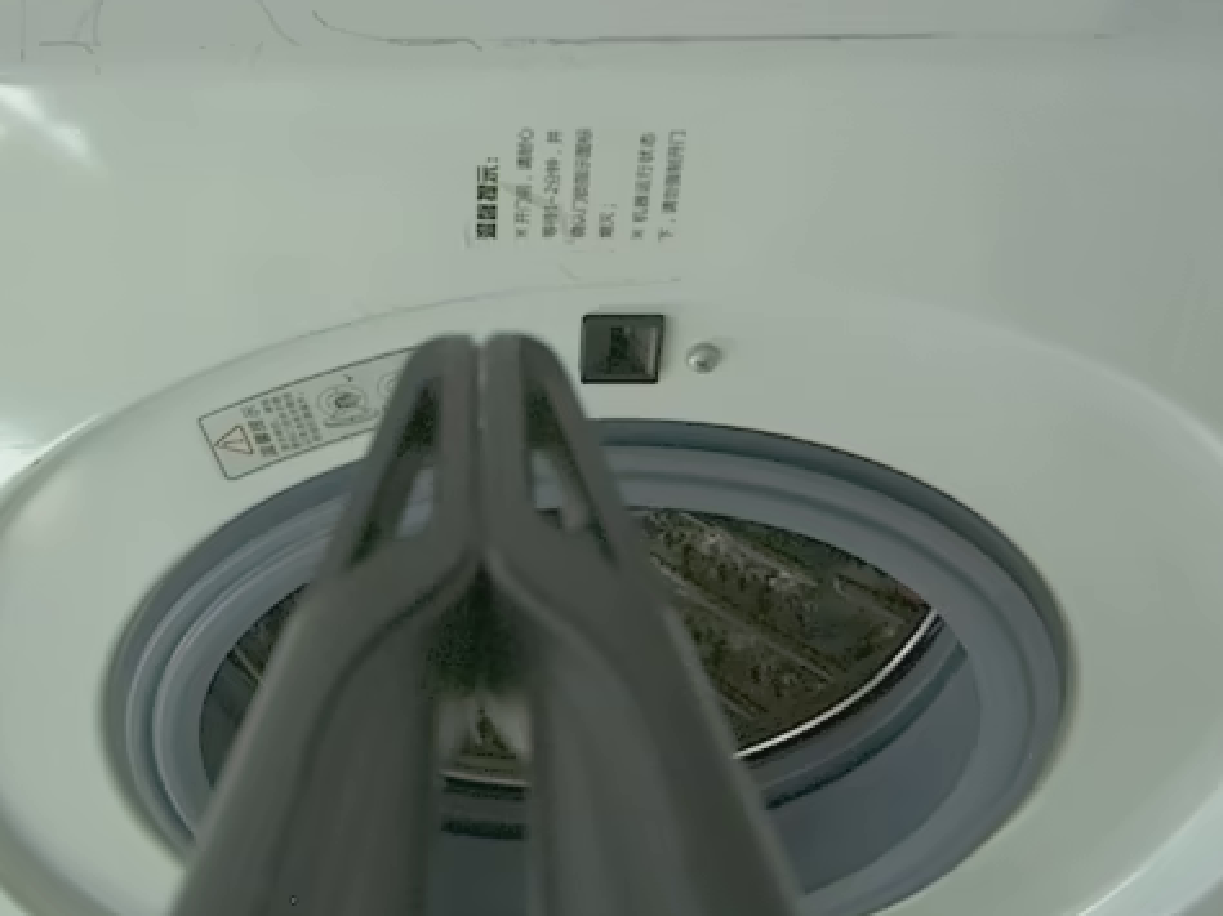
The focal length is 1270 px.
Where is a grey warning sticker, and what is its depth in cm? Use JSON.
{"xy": [571, 181], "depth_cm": 28.7}
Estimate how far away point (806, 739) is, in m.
0.609
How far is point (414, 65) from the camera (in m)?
0.271
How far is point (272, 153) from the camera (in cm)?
28.3
